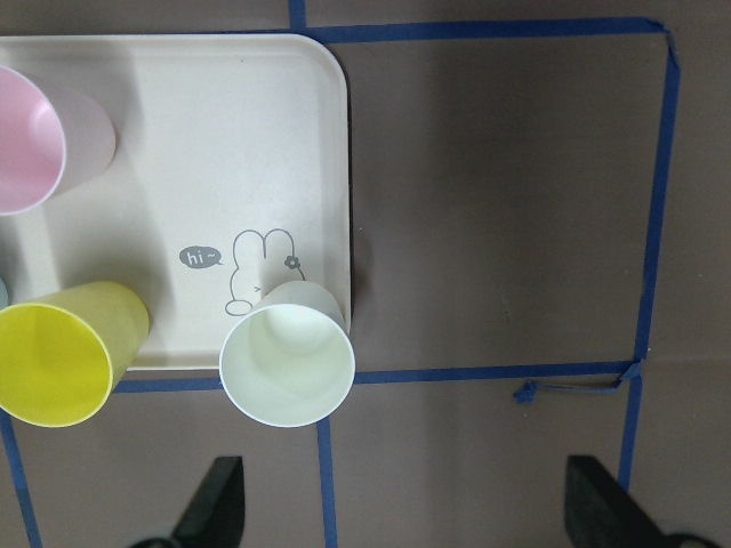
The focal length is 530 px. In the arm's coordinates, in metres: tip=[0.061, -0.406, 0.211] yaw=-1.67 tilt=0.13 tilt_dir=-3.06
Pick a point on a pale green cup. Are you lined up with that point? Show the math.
Pale green cup: pixel (284, 361)
Spot straight below the gripper: (380, 284)
Offset right in the picture ≈ -0.068 m
Offset up in the picture ≈ -0.050 m
Picture right, in the arm's axes = (cos(yaw), sin(yaw)) = (cos(-1.67), sin(-1.67)) = (-0.099, -0.995)
Picture up, in the arm's axes = (-sin(yaw), cos(yaw)) = (0.995, -0.099)
Move = offset right × picture right + offset up × picture up = -0.068 × (-0.099, -0.995) + (-0.050) × (0.995, -0.099) = (-0.043, 0.073) m
Goal = tip + move = (0.061, -0.406) + (-0.043, 0.073) = (0.018, -0.333) m
Length of the move = √((-0.043)² + 0.073²) = 0.085 m
Lined up (within 0.02 m)? 0.085 ≥ 0.02, so no
